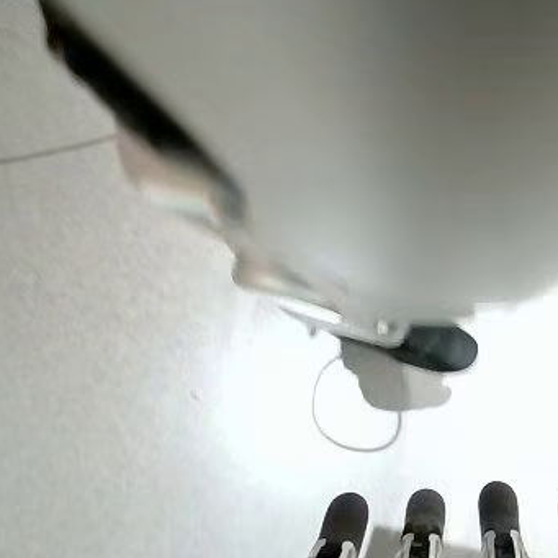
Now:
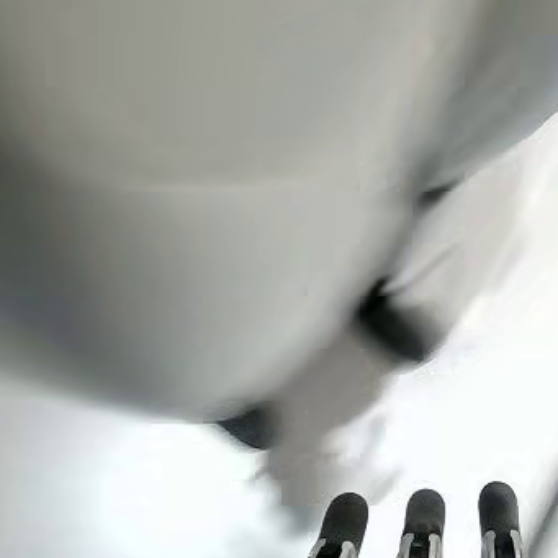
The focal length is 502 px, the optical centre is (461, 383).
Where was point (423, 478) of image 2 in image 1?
out of view
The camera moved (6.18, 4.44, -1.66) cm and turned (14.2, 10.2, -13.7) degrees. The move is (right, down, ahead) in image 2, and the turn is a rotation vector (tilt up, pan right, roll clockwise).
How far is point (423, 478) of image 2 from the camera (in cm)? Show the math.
Same point in image 1: out of view, so can't triangulate
Depth ≈ 65.1 cm
